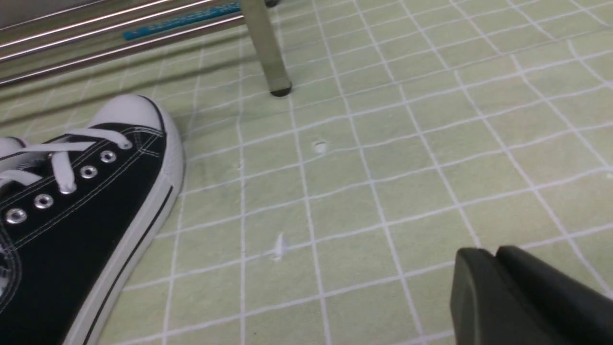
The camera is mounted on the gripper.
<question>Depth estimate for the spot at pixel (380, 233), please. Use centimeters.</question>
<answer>Roughly 28 cm.</answer>
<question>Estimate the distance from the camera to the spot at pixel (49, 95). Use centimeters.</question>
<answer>Roughly 55 cm.</answer>
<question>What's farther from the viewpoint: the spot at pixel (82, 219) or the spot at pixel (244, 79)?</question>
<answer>The spot at pixel (244, 79).</answer>
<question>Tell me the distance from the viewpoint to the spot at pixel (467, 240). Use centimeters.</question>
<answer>Roughly 27 cm.</answer>
